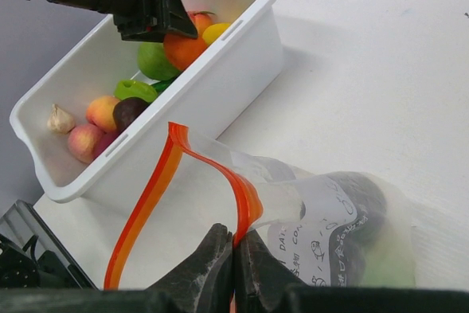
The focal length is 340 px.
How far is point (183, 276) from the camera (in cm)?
9.0
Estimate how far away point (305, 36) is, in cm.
59.3
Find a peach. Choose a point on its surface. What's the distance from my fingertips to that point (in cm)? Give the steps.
Where the fingertips would meet: at (233, 231), depth ≈ 14.9 cm
Peach: at (99, 109), depth ≈ 61.2 cm
Ahead = object depth − fingertip depth = 61.2 − 14.9 = 46.3 cm
Right of the fingertips ≈ -24.7 cm
Down from the fingertips ≈ -16.1 cm
Distance = √(ahead² + right² + down²) = √(46.3² + (-24.7)² + (-16.1)²) = 54.9 cm
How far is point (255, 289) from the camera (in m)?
0.082
